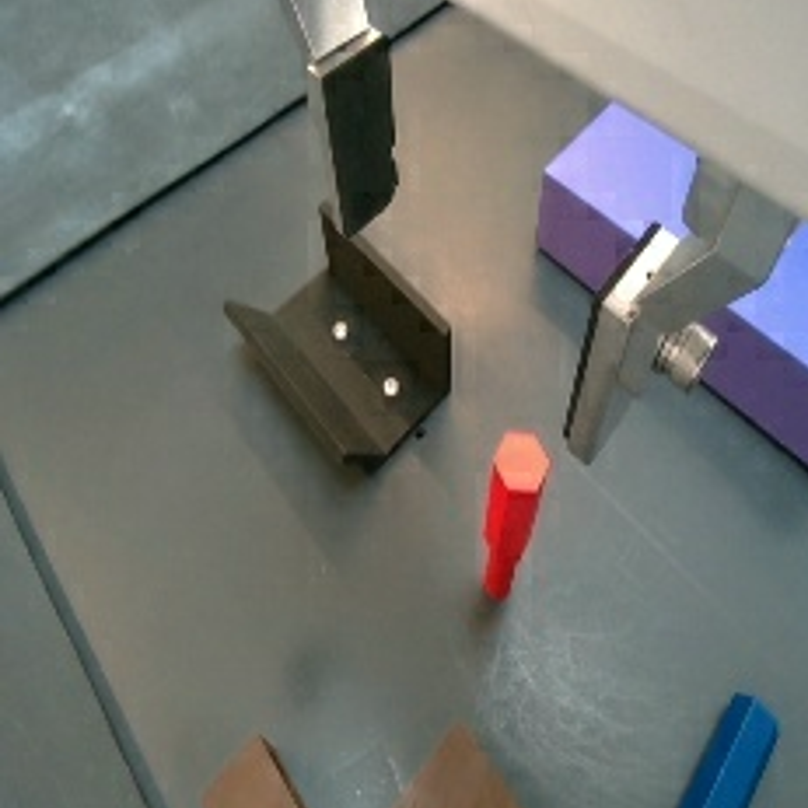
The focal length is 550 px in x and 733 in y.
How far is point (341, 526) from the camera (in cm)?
32.1
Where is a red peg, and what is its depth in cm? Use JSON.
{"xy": [519, 466], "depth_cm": 22.2}
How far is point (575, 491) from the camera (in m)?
0.330
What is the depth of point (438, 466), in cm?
33.8
